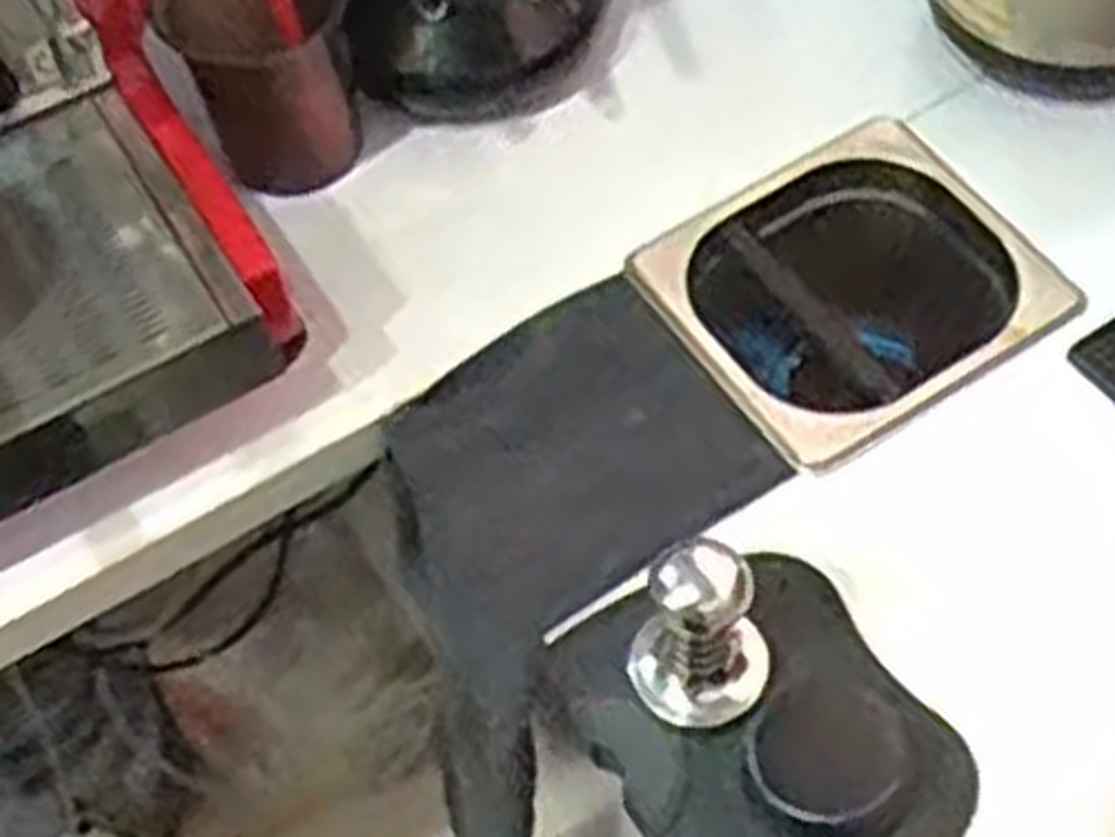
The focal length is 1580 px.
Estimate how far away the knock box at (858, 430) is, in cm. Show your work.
Endpoints: (713, 382), (995, 208)
Physical size ~ 17.6 cm
Size in pixels = sqrt((995 - 713)**2 + (382 - 208)**2) = 331 px
Depth = focal length * physical size / size in pixels = 1580 * 17.6 / 331 = 84.0 cm
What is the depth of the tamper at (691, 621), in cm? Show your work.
Endpoints: (700, 536), (700, 729)
Physical size ~ 7.8 cm
Size in pixels = 729 - 536 = 193 px
Depth = focal length * physical size / size in pixels = 1580 * 7.8 / 193 = 63.9 cm
